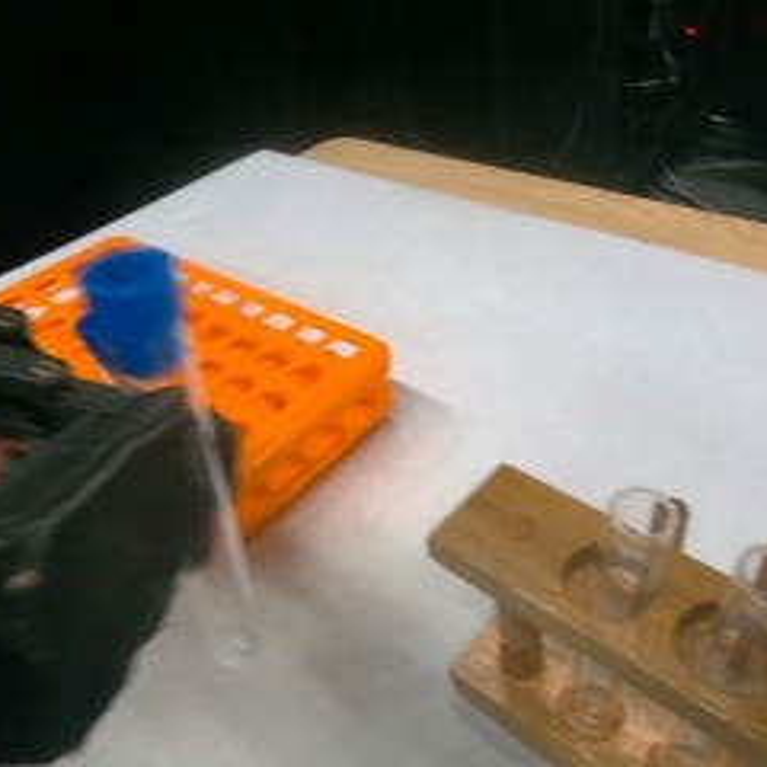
<question>To place the wooden rack located at (512,541) at the blue cap located at (129,327), which direction across the image would it travel, left or right?</question>
<answer>left</answer>
<question>To get to the orange rack located at (292,365), what vertical direction in the photo does the wooden rack located at (512,541) need to move in?</question>
<answer>up</answer>
<question>Would getting the orange rack located at (292,365) to the blue cap located at (129,327) involve moving it closer to the camera or farther from the camera?</question>
<answer>closer</answer>
